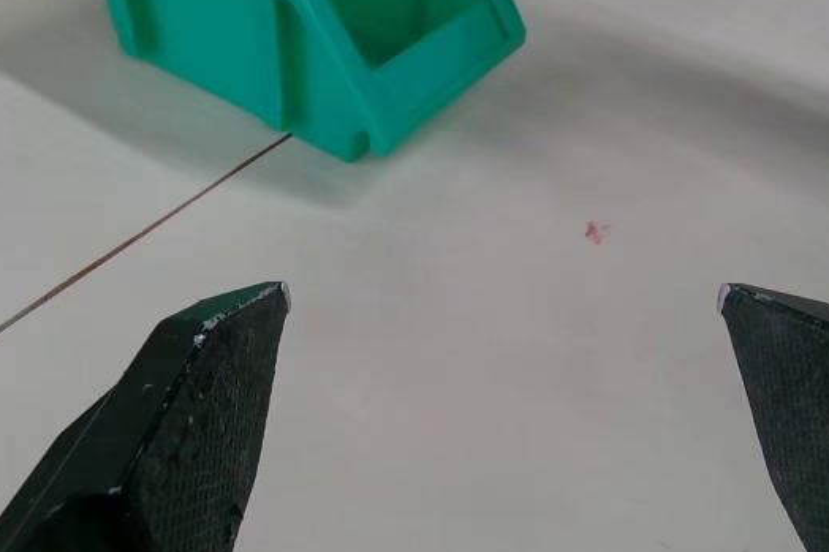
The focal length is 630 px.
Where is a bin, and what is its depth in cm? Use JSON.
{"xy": [348, 43], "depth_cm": 21.9}
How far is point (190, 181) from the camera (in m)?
0.246
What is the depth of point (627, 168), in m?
0.278
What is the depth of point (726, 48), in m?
0.368
